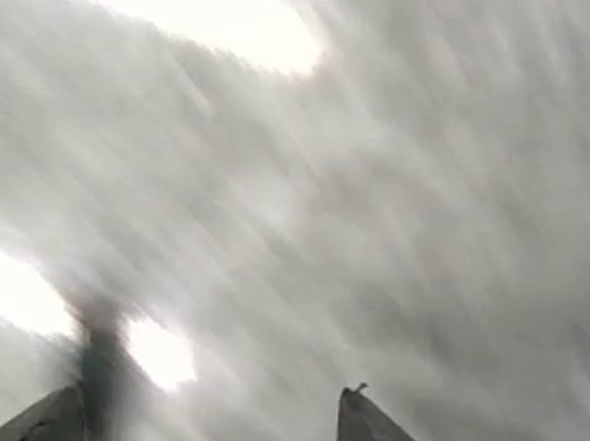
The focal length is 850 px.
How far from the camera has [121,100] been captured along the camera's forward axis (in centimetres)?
23.9

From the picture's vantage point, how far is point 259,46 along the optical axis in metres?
0.235

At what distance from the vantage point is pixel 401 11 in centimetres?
23.2

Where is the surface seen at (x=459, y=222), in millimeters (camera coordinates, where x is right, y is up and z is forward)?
(44, -1, 231)

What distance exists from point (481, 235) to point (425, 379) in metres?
0.042

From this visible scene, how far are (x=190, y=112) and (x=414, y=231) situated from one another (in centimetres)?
6.9

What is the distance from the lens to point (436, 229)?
23.2 centimetres

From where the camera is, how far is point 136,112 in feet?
0.784

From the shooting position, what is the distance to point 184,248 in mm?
239

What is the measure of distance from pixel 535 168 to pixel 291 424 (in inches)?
3.77

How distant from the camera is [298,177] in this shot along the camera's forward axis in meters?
0.235

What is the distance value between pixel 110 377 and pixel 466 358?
0.101 m

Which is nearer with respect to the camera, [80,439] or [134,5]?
[80,439]

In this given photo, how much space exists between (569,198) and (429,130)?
1.60 inches

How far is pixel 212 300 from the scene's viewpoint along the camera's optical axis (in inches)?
9.38

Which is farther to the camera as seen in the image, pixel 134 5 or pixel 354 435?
pixel 134 5

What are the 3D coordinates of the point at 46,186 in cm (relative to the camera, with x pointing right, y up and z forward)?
(-7.2, 1.0, 24.2)

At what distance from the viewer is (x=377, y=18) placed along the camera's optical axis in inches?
9.14

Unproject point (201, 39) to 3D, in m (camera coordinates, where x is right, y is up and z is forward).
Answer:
(-0.026, 0.049, 0.237)

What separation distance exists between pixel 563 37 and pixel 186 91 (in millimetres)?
100
